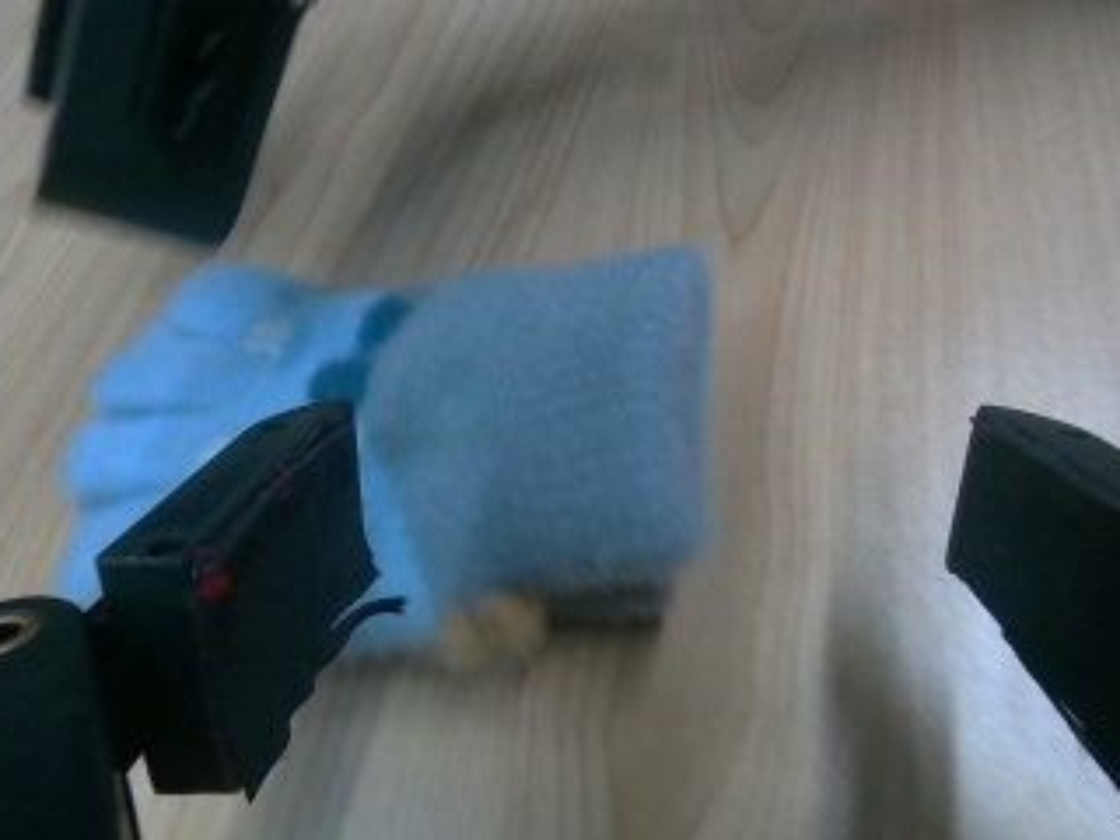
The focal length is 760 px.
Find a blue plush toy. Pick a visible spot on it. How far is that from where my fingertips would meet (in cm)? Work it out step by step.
Where the fingertips would meet: at (656, 464), depth ≈ 11.2 cm
Blue plush toy: at (519, 376), depth ≈ 12.1 cm
Ahead = object depth - fingertip depth = 12.1 - 11.2 = 0.9 cm
Right of the fingertips ≈ -2.1 cm
Down from the fingertips ≈ -1.3 cm
Straight-line distance = √(ahead² + right² + down²) = √(0.9² + (-2.1)² + (-1.3)²) = 2.6 cm
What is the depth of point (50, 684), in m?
0.056
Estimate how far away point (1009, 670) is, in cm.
11.5
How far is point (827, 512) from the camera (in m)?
0.133
